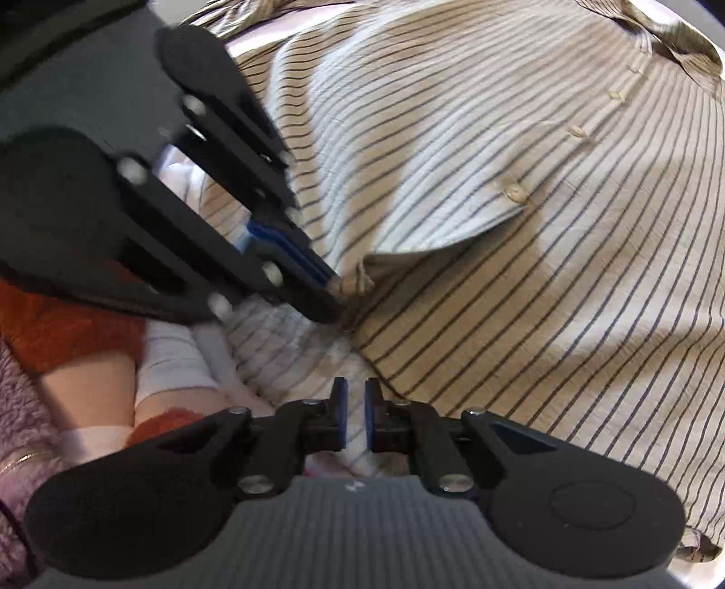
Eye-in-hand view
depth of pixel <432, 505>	0.05 metres
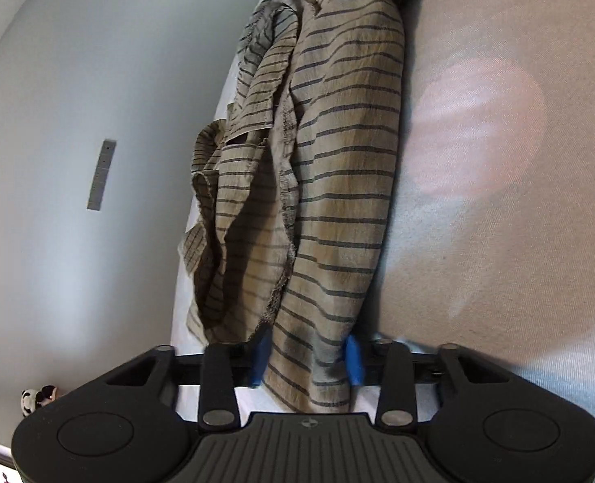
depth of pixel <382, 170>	0.13 metres
